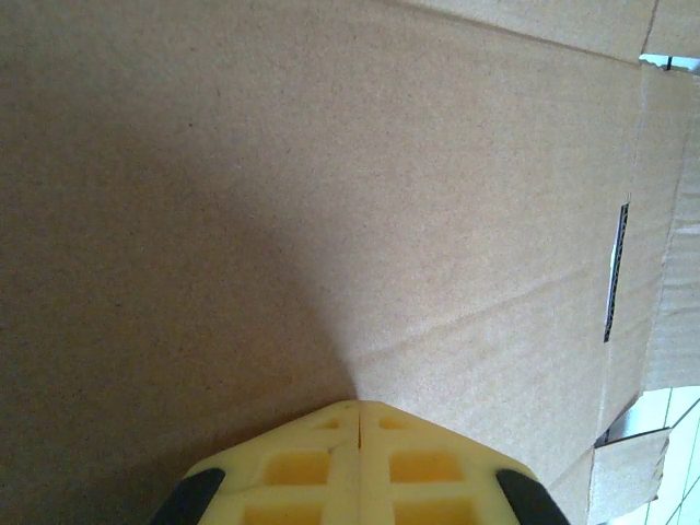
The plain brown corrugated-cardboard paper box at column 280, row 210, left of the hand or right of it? left
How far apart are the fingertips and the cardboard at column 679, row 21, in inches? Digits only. 8.1
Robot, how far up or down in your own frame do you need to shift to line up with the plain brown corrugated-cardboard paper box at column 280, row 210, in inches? 1.8 up
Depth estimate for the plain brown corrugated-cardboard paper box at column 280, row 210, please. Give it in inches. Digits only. 3.0
